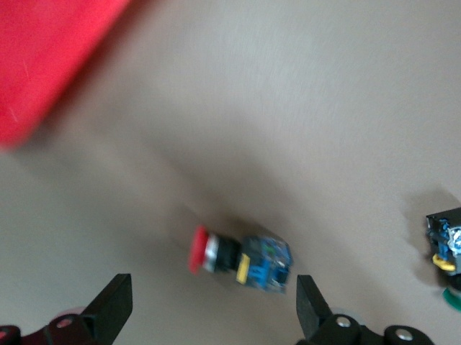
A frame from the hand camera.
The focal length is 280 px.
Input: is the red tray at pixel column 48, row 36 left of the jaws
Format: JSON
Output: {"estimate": true}
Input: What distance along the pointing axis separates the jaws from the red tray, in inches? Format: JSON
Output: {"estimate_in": 2.5}
